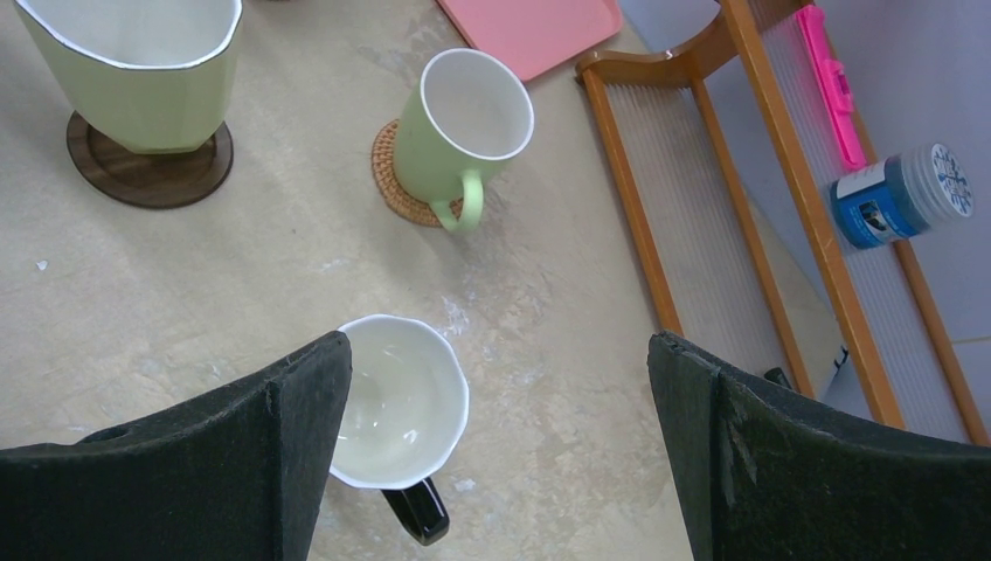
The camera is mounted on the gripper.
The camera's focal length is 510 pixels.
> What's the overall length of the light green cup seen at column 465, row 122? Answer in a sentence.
The object referred to as the light green cup seen at column 465, row 122 is roughly 11.3cm long.
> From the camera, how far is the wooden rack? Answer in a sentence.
The wooden rack lies at roughly 54.3cm from the camera.
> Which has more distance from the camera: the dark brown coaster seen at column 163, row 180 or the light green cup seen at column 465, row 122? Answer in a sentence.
Comparing how far the light green cup seen at column 465, row 122 and the dark brown coaster seen at column 163, row 180 are from the camera, the farther is the light green cup.
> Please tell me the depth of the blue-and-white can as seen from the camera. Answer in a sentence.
The blue-and-white can has a depth from the camera of 36.5cm.
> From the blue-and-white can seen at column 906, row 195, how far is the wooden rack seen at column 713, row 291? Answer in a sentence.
The Euclidean distance from the blue-and-white can seen at column 906, row 195 to the wooden rack seen at column 713, row 291 measures 20.4cm.
